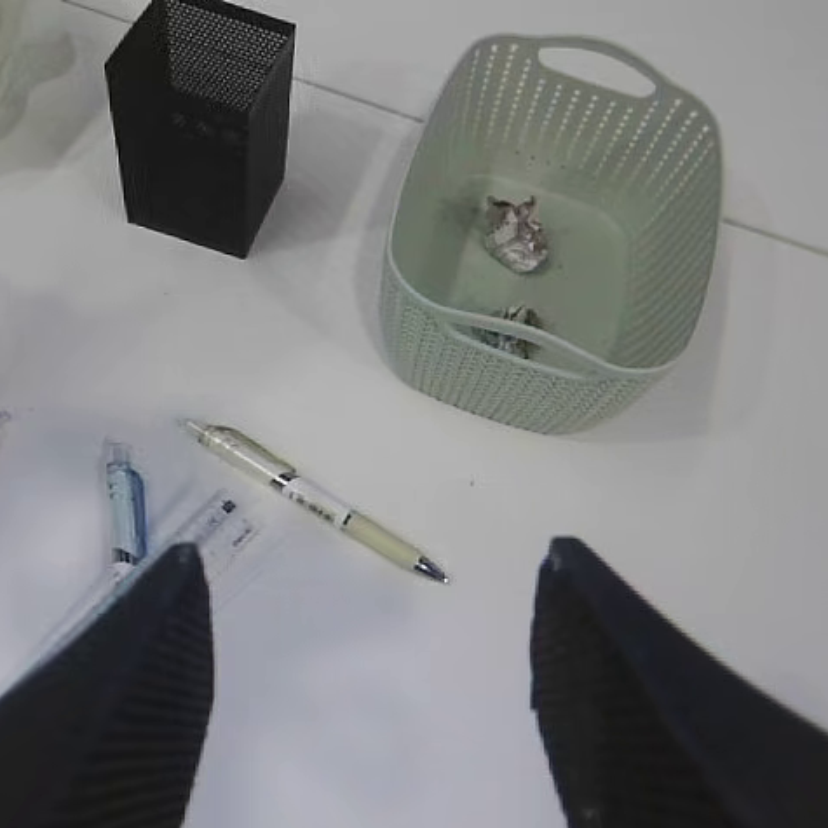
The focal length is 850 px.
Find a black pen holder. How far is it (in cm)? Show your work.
Position in the image: (203, 70)
Opposite edges: (113, 121), (287, 133)
Apparent size = √((287 − 113)² + (133 − 121)²) = 174 px
Actual size ≈ 9.5 cm
Depth = focal length × actual size ÷ apparent size = 850 × 9.5 ÷ 174 = 46.4 cm
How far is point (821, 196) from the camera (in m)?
0.587
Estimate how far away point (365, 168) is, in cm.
54.2
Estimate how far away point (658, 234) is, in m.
0.503
